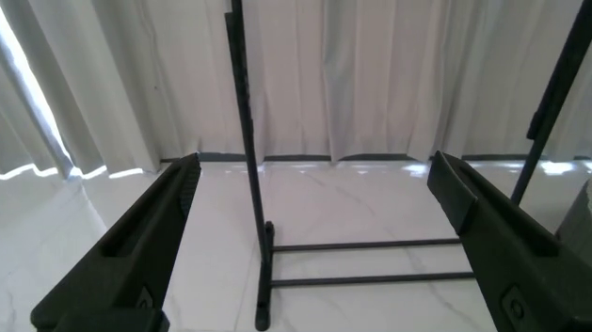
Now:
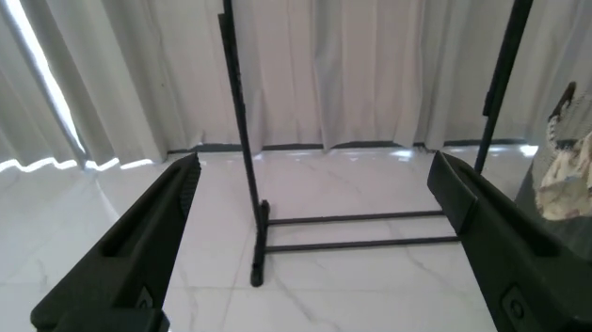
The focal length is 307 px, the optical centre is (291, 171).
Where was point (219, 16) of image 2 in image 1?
[226, 15]
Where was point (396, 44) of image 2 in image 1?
[416, 50]
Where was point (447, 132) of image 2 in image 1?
[466, 145]
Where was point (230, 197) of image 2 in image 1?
[229, 215]
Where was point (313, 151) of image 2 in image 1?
[320, 164]
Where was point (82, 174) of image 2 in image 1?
[64, 183]
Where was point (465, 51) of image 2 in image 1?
[491, 59]
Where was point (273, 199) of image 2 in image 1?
[277, 221]
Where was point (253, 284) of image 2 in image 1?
[258, 328]
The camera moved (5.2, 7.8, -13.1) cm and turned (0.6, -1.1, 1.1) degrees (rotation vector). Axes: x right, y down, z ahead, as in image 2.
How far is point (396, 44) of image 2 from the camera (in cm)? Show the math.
Match in image 1: (416, 50)
Lens distortion: small
With the camera's turn undone = (416, 50) rotated by (-0.6, 1.1, -1.1) degrees = (420, 50)
Shift in x = 420 − 396 = 24 px
Pixels from centre = 420 − 291 = 129 px
Depth = (focal length × move right − pixels from centre × move ahead) / shift = (307 × 5.2 − 129 × (-13.1)) / 24 = (1596.4 − (-1689.9)) / 24 = 3286.3 / 24 = 136.9 cm
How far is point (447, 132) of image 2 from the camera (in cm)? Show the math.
Match in image 1: (466, 145)
Lens distortion: small
With the camera's turn undone = (466, 145) rotated by (-0.6, 1.1, -1.1) degrees = (473, 145)
Shift in x = 473 − 447 = 26 px
Pixels from centre = 473 − 291 = 182 px
Depth = (focal length × move right − pixels from centre × move ahead) / shift = (307 × 5.2 − 182 × (-13.1)) / 26 = (1596.4 − (-2384.2)) / 26 = 3980.6 / 26 = 153.1 cm
